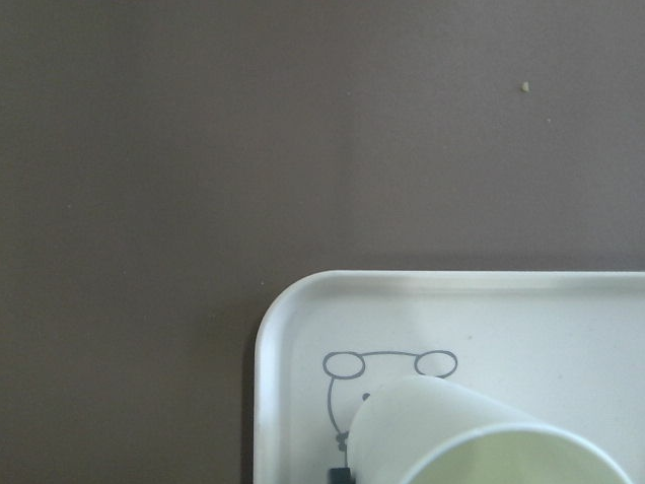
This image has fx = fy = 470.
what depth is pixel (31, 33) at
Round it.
21 centimetres
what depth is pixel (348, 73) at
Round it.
22 centimetres
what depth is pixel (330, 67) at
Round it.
22 centimetres
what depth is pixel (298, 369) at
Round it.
21 centimetres
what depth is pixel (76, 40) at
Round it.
21 centimetres
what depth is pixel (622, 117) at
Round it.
23 centimetres
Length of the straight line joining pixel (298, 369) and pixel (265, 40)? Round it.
15 centimetres
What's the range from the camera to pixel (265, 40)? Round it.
22 centimetres
